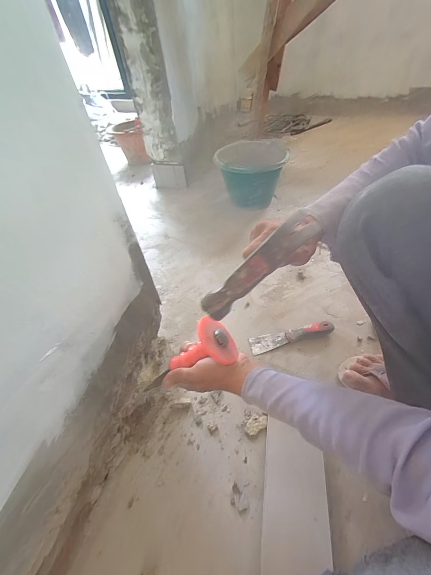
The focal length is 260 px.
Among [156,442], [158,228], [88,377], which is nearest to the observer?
[88,377]

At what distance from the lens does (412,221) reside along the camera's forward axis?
0.232m

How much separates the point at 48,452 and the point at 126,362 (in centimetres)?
14.4

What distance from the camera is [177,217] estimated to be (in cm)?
100.2

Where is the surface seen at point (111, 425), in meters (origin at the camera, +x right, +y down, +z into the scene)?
(-0.151, 0.203, 0.375)

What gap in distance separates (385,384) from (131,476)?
0.488 metres

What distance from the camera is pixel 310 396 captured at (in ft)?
0.909

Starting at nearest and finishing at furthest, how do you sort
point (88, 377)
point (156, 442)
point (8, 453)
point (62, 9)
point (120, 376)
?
point (8, 453)
point (88, 377)
point (120, 376)
point (156, 442)
point (62, 9)

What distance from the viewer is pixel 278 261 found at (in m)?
0.224

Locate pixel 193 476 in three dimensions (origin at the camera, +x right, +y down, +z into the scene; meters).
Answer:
(-0.037, 0.323, 0.420)

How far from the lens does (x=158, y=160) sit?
1076mm

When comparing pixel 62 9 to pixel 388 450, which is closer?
pixel 388 450

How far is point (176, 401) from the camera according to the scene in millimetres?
500

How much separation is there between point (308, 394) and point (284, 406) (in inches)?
1.26

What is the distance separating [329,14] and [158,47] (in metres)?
1.179

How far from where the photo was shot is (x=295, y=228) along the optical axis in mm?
228

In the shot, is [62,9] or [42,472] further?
[62,9]

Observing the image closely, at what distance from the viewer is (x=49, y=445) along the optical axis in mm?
264

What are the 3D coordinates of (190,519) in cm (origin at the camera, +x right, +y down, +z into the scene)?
(-3.8, 36.2, 37.9)

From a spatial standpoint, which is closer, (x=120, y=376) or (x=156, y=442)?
(x=120, y=376)

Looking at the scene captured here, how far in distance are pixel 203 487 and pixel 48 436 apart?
0.901ft

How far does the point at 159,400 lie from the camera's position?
51.4 centimetres

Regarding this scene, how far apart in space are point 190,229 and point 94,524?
81.0 centimetres
